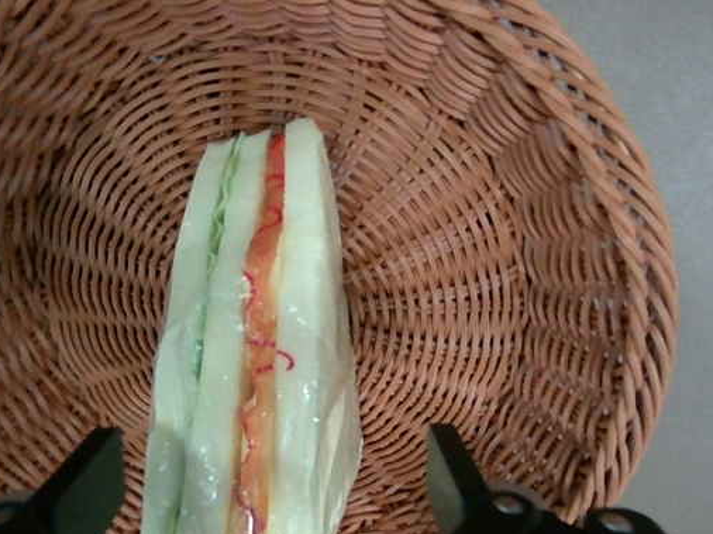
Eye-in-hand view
how far is it the sandwich near (252,372) to the spot at pixel (138,362)

around 125 mm

what depth is the sandwich near (252,372) at

around 151 mm

distance from camera to the basket near (512,230)?

around 217 mm

Judge whether the spot at pixel (145,400) lies more than 400 mm away from the camera. True or false?

false

Depth of the spot at pixel (138,362) from the viewer?

around 252 mm

